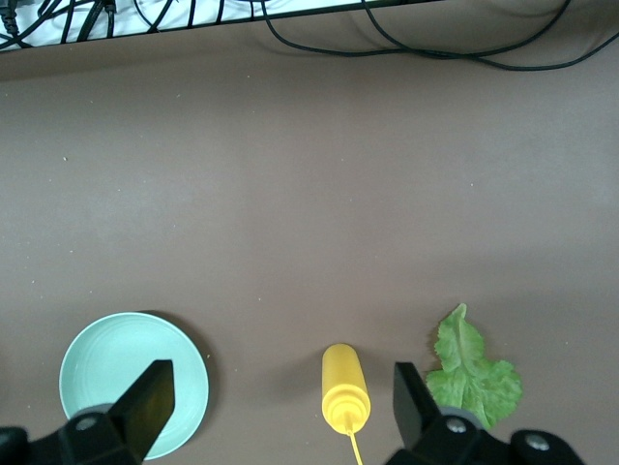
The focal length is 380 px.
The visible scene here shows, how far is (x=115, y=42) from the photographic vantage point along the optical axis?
1.628 ft

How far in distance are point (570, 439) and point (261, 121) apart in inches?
23.25

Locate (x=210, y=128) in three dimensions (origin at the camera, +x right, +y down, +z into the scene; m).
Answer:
(-0.135, -0.140, 0.496)

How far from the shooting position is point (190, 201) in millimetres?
501

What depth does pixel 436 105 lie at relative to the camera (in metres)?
0.485

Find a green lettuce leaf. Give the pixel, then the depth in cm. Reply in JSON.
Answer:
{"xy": [475, 373], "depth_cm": 48.3}

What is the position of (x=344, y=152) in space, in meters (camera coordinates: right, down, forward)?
(0.043, -0.107, 0.491)

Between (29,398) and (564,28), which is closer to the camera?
(564,28)

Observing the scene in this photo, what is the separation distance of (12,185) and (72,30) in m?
0.225

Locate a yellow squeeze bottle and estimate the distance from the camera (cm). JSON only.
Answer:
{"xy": [345, 385], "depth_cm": 36.9}

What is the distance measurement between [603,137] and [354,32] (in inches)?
13.75

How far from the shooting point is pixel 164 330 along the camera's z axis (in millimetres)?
499

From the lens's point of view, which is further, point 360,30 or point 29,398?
point 29,398

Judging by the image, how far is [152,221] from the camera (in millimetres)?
504

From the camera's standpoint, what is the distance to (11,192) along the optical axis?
20.03 inches

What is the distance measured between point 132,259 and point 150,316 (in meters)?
0.084

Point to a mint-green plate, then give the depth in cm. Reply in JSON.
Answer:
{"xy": [126, 373], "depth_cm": 50.8}

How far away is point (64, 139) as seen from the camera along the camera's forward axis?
50.3cm

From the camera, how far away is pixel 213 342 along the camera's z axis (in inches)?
19.97
